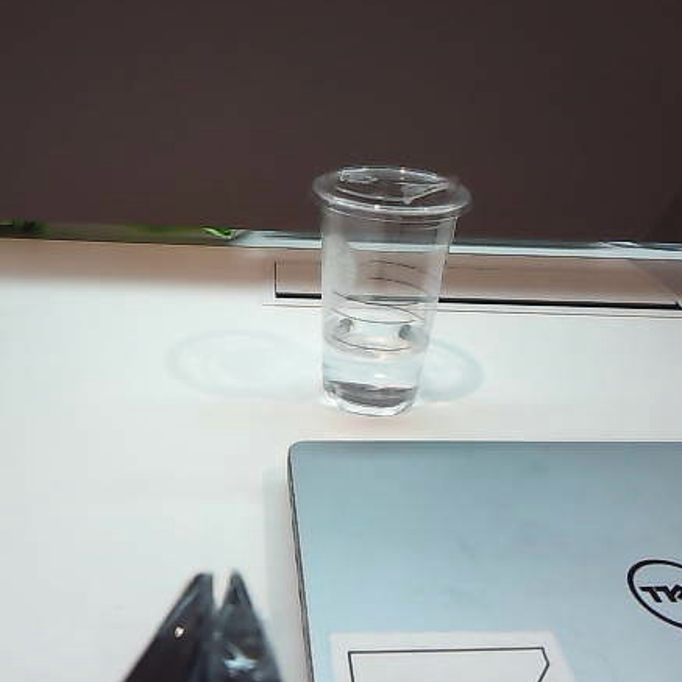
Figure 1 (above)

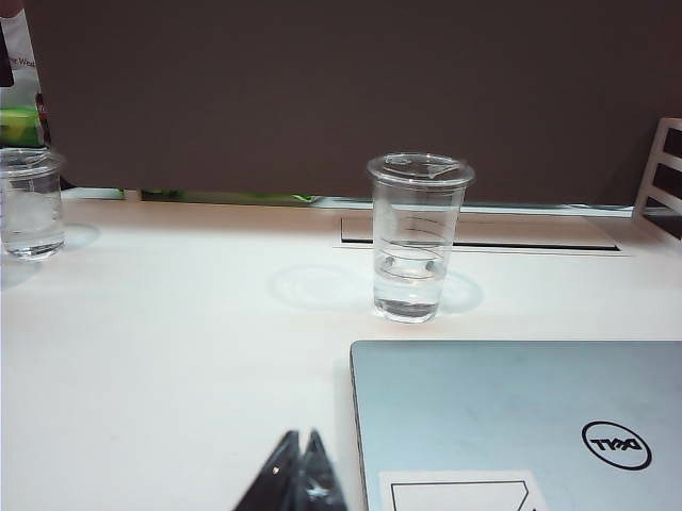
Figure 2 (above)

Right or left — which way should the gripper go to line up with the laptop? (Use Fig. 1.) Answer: right
